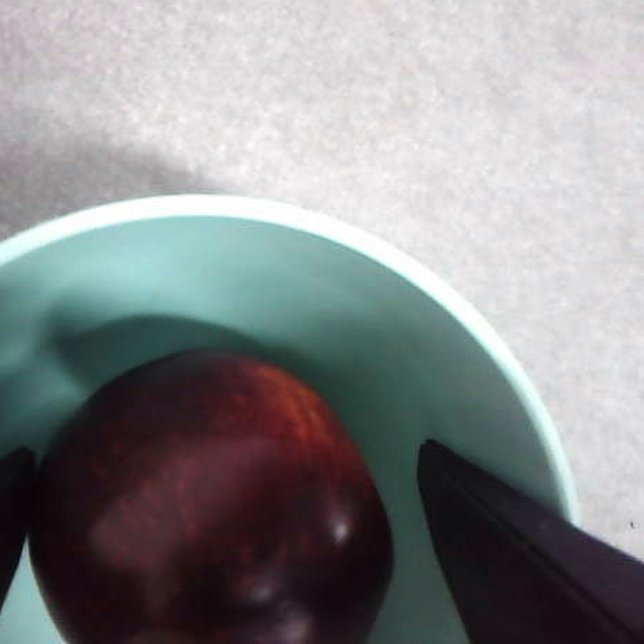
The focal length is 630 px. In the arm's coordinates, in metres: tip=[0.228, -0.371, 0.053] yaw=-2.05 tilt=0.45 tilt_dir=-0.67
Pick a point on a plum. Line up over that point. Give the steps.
Plum: pixel (213, 496)
Where the gripper would land: (234, 461)
Error right in the picture ~ -0.006 m
Error up in the picture ~ -0.001 m
Picture right, in the arm's axes = (cos(yaw), sin(yaw)) = (cos(-2.05), sin(-2.05)) = (-0.461, -0.887)
Picture up, in the arm's axes = (-sin(yaw), cos(yaw)) = (0.887, -0.461)
Move = error right * picture right + error up * picture up = -0.006 * (-0.461, -0.887) + (-0.001) * (0.887, -0.461) = (0.002, 0.006) m
Target = tip + move = (0.228, -0.371) + (0.002, 0.006) = (0.230, -0.365) m
Distance to move = sqrt(0.002**2 + 0.006**2) = 0.006 m
Lined up to begin with (within 0.02 m)? 0.006 < 0.02, so yes
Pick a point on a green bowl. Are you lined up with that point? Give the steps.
Green bowl: pixel (193, 274)
Where the gripper would land: (234, 461)
Error right in the picture ~ -0.008 m
Error up in the picture ~ 0.037 m
Picture right, in the arm's axes = (cos(yaw), sin(yaw)) = (cos(-2.05), sin(-2.05)) = (-0.461, -0.887)
Picture up, in the arm's axes = (-sin(yaw), cos(yaw)) = (0.887, -0.461)
Move = error right * picture right + error up * picture up = -0.008 * (-0.461, -0.887) + 0.037 * (0.887, -0.461) = (0.037, -0.010) m
Target = tip + move = (0.228, -0.371) + (0.037, -0.010) = (0.265, -0.381) m
Distance to move = sqrt(0.037**2 + (-0.010)**2) = 0.038 m
Lined up (within 0.02 m)? 0.038 >= 0.02, so no
